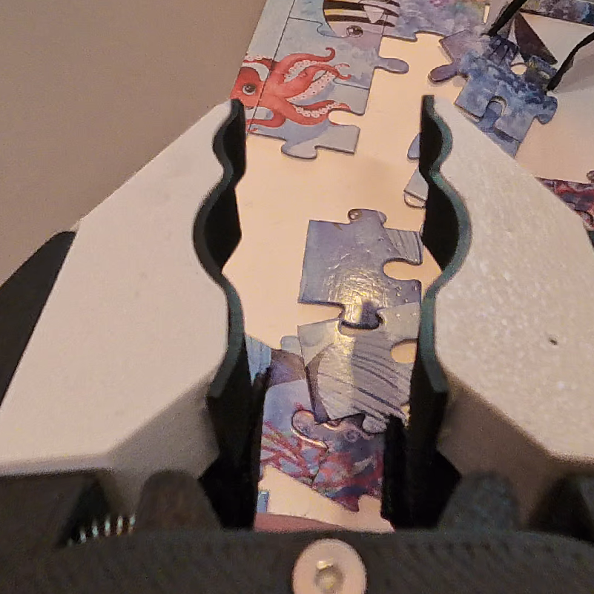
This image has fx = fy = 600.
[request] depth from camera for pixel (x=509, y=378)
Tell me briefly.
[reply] The range from the camera to pixel (x=509, y=378) is 7.2 cm.
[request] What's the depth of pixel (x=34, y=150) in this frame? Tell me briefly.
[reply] Relative to the camera, pixel (x=34, y=150) sits at a depth of 25.2 cm.
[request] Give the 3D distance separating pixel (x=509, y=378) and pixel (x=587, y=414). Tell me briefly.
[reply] The direct distance between pixel (x=509, y=378) and pixel (x=587, y=414) works out to 0.9 cm.
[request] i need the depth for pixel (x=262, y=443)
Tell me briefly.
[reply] Pixel (x=262, y=443) lies at roughly 22.0 cm from the camera.
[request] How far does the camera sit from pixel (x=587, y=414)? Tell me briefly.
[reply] Pixel (x=587, y=414) sits 6.9 cm from the camera.
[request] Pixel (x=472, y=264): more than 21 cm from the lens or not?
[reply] No.
